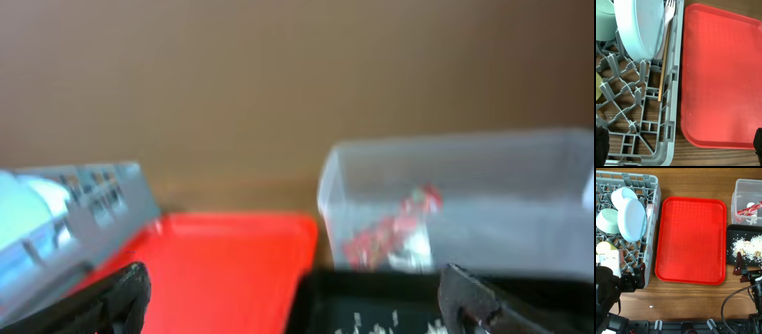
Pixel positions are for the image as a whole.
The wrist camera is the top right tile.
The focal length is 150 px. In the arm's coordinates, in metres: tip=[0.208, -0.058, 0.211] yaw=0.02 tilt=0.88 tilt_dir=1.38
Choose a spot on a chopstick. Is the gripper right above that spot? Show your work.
Chopstick: pixel (663, 64)
Spot straight below the gripper: (653, 143)
Error right in the picture ≈ 0.007 m
Error up in the picture ≈ 0.165 m
Picture right, in the arm's axes = (cos(yaw), sin(yaw)) = (cos(0.02), sin(0.02)) = (1.000, 0.020)
Picture up, in the arm's axes = (-sin(yaw), cos(yaw)) = (-0.020, 1.000)
Move = error right · picture right + error up · picture up = 0.007 · (1.000, 0.020) + 0.165 · (-0.020, 1.000) = (0.004, 0.165) m
Target = tip + move = (0.208, -0.058) + (0.004, 0.165) = (0.212, 0.107) m
Distance to move = √(0.004² + 0.165²) = 0.165 m
Lined up (within 0.02 m)? 0.165 ≥ 0.02, so no
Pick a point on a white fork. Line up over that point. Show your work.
White fork: pixel (669, 11)
Spot straight below the gripper: (653, 143)
Error right in the picture ≈ 0.009 m
Error up in the picture ≈ 0.287 m
Picture right, in the arm's axes = (cos(yaw), sin(yaw)) = (cos(0.02), sin(0.02)) = (1.000, 0.020)
Picture up, in the arm's axes = (-sin(yaw), cos(yaw)) = (-0.020, 1.000)
Move = error right · picture right + error up · picture up = 0.009 · (1.000, 0.020) + 0.287 · (-0.020, 1.000) = (0.003, 0.287) m
Target = tip + move = (0.208, -0.058) + (0.003, 0.287) = (0.211, 0.229) m
Distance to move = √(0.003² + 0.287²) = 0.287 m
Lined up before moving (within 0.02 m)? 0.287 ≥ 0.02, so no
